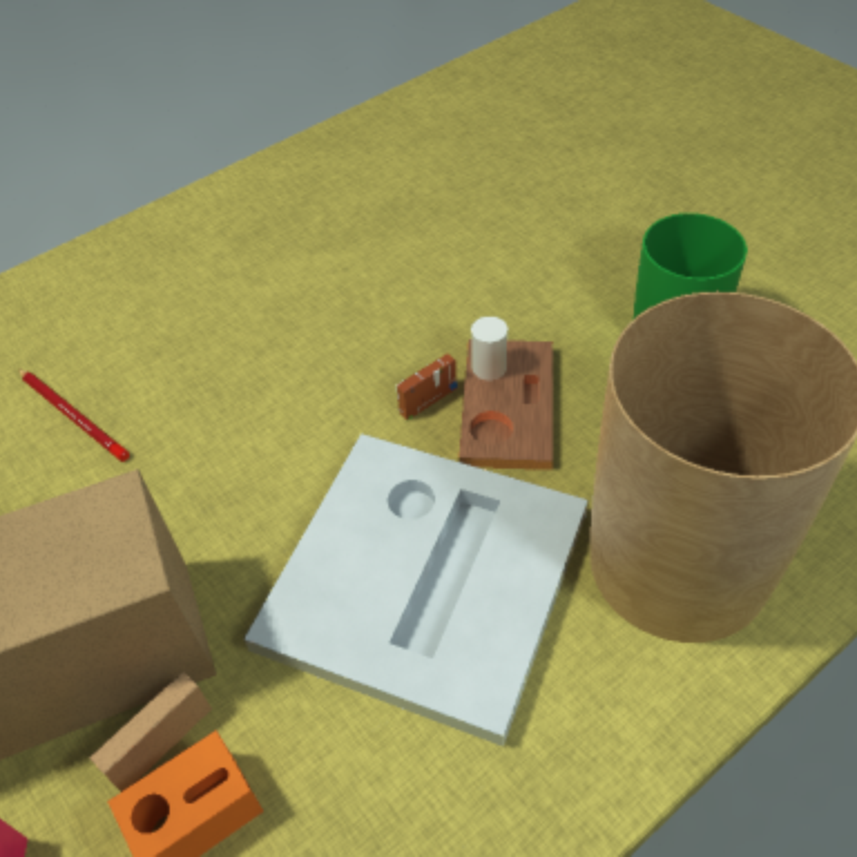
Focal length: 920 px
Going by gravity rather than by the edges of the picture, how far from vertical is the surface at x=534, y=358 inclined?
90°

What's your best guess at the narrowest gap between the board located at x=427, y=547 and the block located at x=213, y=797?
6.4 centimeters

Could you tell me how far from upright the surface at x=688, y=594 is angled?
2°

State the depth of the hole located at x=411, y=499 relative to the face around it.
1.5 centimeters

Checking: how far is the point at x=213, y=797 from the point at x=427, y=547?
21.0 centimeters

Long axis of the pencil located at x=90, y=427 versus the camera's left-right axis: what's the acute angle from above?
41°

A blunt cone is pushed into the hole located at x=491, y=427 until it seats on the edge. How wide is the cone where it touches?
3.4 centimeters

